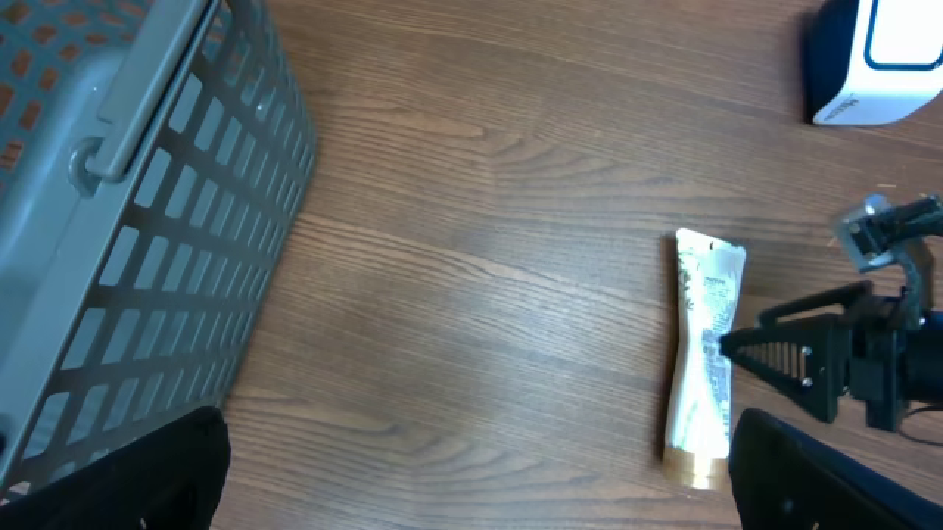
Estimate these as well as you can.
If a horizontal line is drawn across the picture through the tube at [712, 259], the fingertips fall below it.
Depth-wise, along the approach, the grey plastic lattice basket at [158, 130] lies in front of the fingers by 4.9 in.
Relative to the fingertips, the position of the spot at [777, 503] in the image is lower.
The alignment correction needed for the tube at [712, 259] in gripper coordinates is 8.2 in right and 4.2 in down.
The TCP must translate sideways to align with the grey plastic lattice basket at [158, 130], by 5.0 in left.
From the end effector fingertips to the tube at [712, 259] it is 15.2 in.
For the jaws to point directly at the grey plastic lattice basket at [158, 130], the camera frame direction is up.
